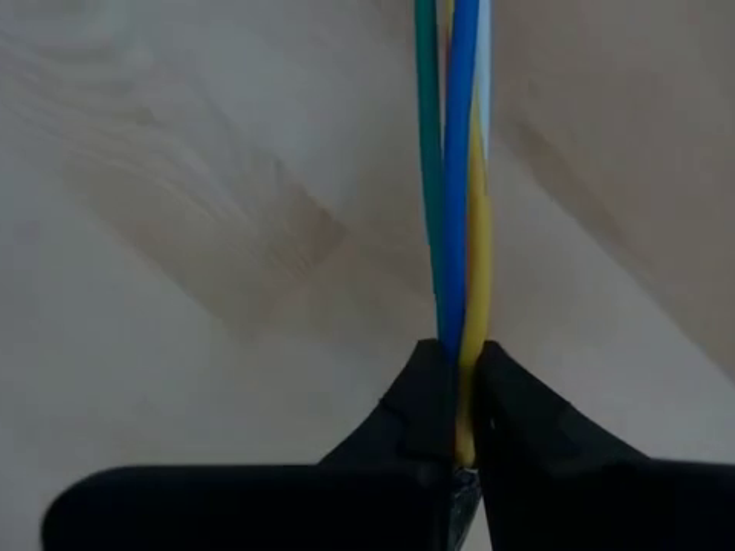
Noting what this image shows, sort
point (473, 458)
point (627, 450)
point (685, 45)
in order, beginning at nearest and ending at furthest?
point (627, 450) → point (473, 458) → point (685, 45)

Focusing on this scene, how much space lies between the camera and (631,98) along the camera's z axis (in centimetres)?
13.3

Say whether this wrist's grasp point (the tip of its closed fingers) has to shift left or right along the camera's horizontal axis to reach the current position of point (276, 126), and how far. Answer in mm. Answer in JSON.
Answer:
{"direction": "left", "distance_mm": 45}

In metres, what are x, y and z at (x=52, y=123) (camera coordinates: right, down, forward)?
(-0.088, -0.043, 0.147)

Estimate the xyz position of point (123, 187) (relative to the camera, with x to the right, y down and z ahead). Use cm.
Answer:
(-7.0, -2.5, 14.9)

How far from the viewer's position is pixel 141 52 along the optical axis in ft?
0.461

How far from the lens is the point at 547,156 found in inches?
5.44

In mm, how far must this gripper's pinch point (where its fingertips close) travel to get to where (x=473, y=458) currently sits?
21

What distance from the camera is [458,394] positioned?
0.091 m

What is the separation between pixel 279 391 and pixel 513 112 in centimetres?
10.9

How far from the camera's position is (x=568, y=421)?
2.59 inches

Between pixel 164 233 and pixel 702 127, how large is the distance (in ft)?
0.517

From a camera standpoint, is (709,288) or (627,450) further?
(709,288)

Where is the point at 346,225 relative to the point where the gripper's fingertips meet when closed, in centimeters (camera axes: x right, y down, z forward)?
(-2.5, -3.3, 3.9)

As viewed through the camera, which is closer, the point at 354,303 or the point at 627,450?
the point at 627,450

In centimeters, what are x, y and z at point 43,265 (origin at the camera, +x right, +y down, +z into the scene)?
(-9.7, -0.3, 15.7)

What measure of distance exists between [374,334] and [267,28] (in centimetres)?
9.2

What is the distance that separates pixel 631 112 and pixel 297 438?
0.140 metres

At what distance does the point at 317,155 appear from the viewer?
0.473ft

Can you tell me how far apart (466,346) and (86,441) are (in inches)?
5.47

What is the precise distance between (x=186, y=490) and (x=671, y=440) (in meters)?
0.161

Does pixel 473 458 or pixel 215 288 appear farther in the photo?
pixel 215 288

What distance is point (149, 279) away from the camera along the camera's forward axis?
15.5 centimetres

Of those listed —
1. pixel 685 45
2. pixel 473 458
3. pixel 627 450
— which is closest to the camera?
pixel 627 450

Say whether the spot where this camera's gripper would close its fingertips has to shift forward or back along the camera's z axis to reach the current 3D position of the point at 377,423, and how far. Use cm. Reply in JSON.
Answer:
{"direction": "back", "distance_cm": 4.0}

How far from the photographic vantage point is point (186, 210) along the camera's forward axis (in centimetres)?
14.9

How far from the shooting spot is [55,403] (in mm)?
167
